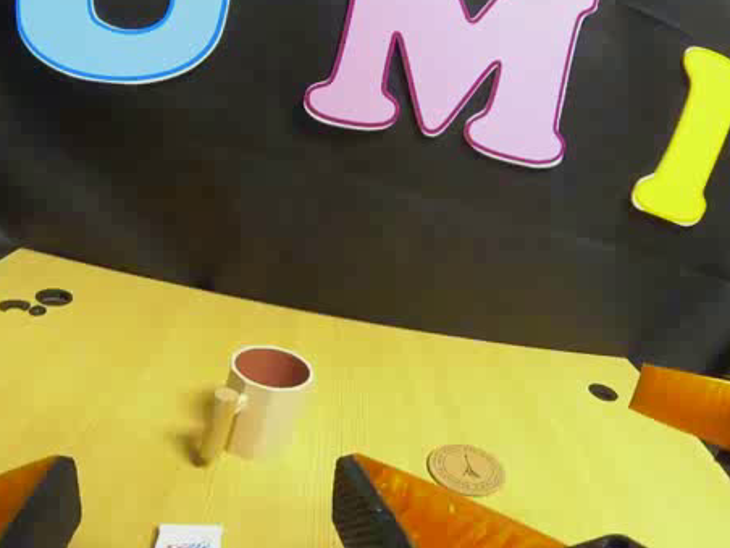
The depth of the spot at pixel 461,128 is 63 centimeters.
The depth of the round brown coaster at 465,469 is 52 centimeters.
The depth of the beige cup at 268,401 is 42 centimeters.
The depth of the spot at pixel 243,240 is 70 centimeters.
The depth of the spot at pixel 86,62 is 53 centimeters.
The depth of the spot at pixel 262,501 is 41 centimeters.
